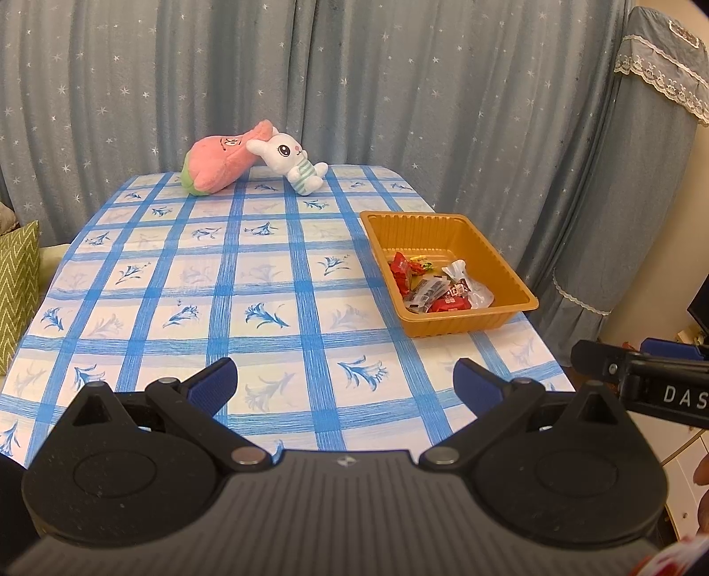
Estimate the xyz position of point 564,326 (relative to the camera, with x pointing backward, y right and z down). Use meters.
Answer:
(-1.256, 0.990, 0.210)

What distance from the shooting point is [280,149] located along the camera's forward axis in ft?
2.18

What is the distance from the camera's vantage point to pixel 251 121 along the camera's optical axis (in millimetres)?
809

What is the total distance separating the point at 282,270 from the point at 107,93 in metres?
0.80

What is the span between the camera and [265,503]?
46mm

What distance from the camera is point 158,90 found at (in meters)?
0.71

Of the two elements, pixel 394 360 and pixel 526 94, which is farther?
pixel 526 94

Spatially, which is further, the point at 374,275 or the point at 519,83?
the point at 519,83

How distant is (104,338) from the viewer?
36.1 cm

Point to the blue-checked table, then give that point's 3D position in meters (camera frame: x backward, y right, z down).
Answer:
(266, 275), at (-0.508, -0.124, -0.008)

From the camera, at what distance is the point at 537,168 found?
3.539 ft

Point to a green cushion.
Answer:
[16,284]

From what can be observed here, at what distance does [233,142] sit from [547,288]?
139.8 centimetres

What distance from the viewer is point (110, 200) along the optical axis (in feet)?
2.21

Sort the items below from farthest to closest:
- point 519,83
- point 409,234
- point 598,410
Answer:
point 519,83 > point 409,234 > point 598,410

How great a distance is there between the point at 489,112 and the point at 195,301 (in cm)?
111.9

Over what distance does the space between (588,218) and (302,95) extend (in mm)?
1156

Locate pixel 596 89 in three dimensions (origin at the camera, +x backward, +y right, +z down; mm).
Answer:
(-879, 1018, -775)

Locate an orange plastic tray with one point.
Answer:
(448, 222)

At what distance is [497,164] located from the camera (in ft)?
3.69

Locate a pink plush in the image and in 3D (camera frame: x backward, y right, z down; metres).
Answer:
(217,162), at (-0.652, -0.279, -0.257)

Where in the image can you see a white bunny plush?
(290,160)
